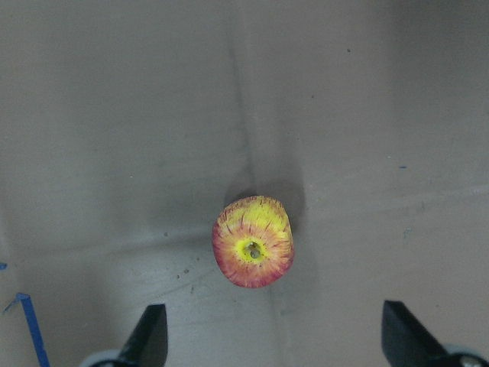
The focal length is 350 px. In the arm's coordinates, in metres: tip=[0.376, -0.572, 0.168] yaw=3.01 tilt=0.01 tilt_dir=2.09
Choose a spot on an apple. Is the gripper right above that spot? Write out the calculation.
Apple: pixel (252, 235)
Spot straight below the gripper: (262, 249)
Error right in the picture ~ -0.007 m
Error up in the picture ~ 0.010 m
Picture right, in the arm's axes = (cos(yaw), sin(yaw)) = (cos(3.01), sin(3.01)) = (-0.991, 0.131)
Picture up, in the arm's axes = (-sin(yaw), cos(yaw)) = (-0.131, -0.991)
Move = error right * picture right + error up * picture up = -0.007 * (-0.991, 0.131) + 0.010 * (-0.131, -0.991) = (0.006, -0.011) m
New position = tip + move = (0.376, -0.572) + (0.006, -0.011) = (0.382, -0.583) m
Distance to move = sqrt(0.006**2 + (-0.011)**2) = 0.013 m
Lined up (within 0.02 m)? 0.013 < 0.02, so yes
